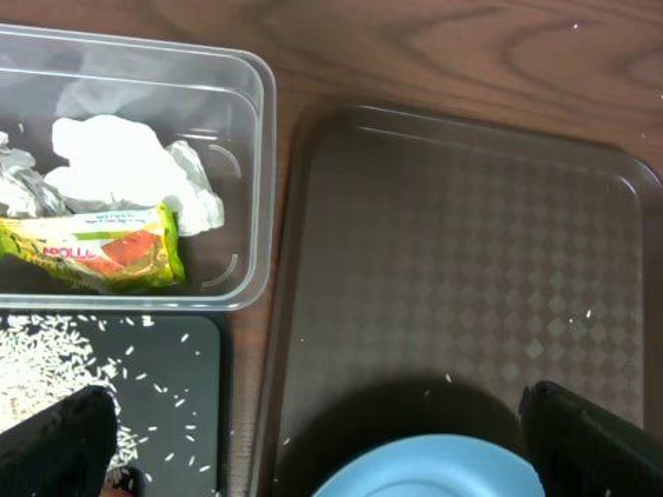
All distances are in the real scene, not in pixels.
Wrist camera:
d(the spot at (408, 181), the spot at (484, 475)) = 0.207 m.
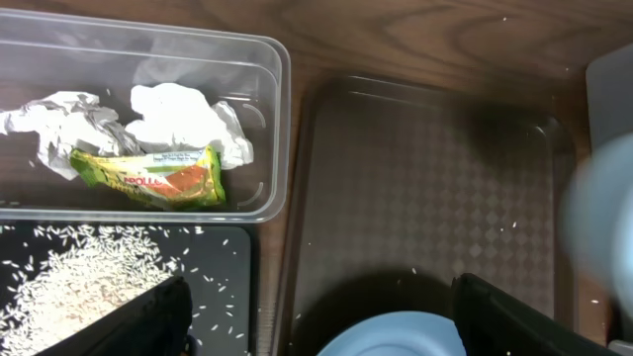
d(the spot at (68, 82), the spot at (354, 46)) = 0.282 m.
